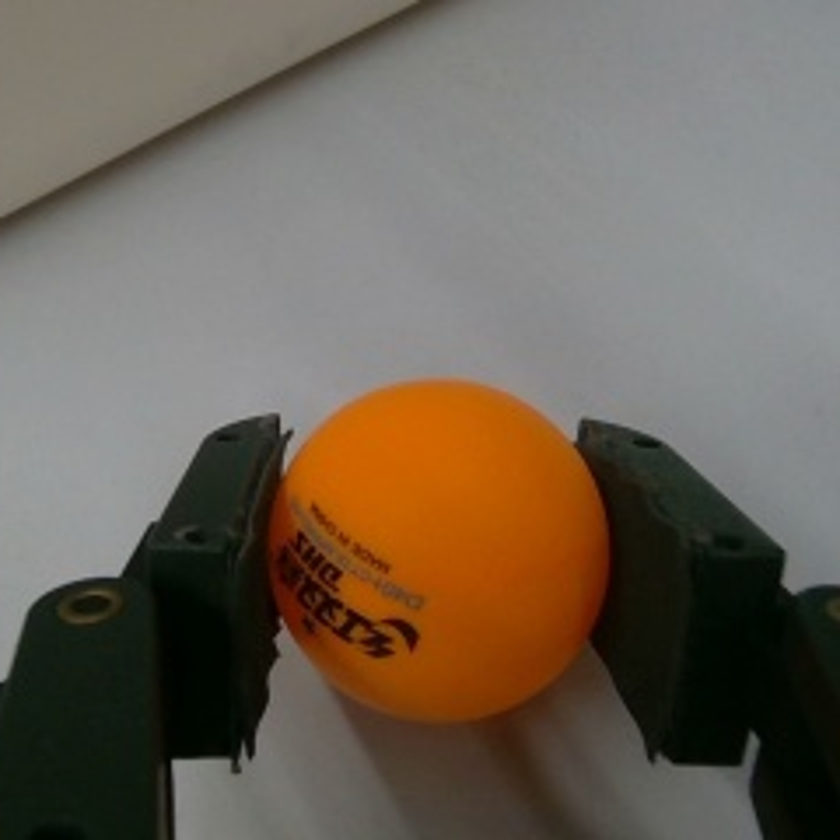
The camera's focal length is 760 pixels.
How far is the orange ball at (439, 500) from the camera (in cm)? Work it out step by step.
Physical size ≈ 3.1 cm
Endpoints: (439, 383), (439, 719)
Size in pixels = 719 - 383 = 336 px
Depth = focal length * physical size / size in pixels = 760 * 3.1 / 336 = 7.0 cm
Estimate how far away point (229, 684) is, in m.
0.069
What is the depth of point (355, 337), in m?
0.145
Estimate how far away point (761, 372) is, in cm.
13.1
